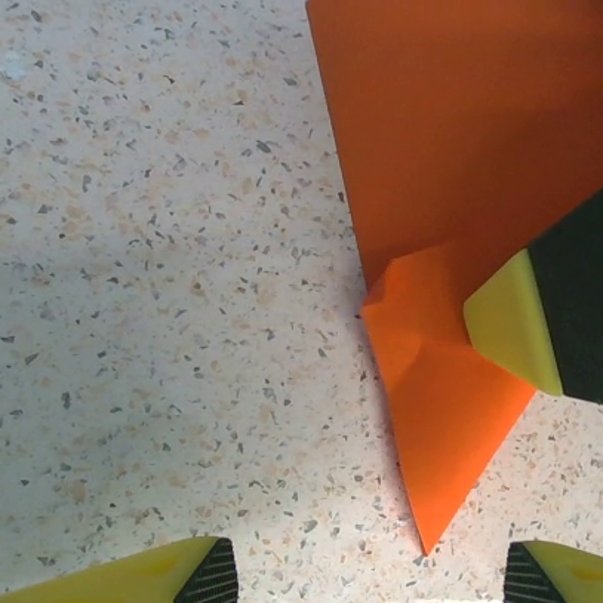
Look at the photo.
In gripper-forward terms, how far away is the orange paper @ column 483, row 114 from the tips? Answer: Estimated 7in.
Am I to the right of the orange paper, meaning I should slide left? Reply YES or NO. Answer: NO
Am I supposed to move up or down in my camera frame to point at the orange paper? Answer: Camera frame says up.
